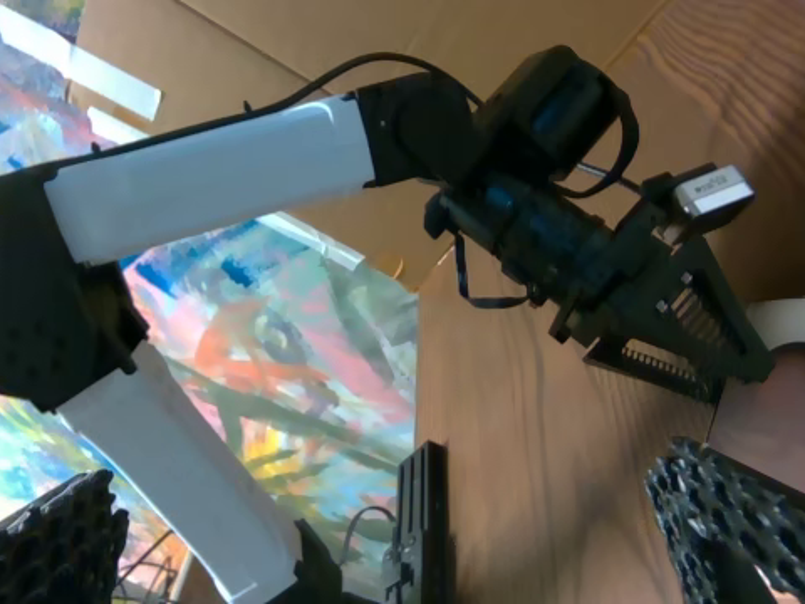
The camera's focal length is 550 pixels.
- Test item: indicate whether the phone at (799,426) is located left or right of the gripper.
- Right.
- how far do the fingers have to go forward to get to the phone at (799,426)
- Roughly 151 millimetres.
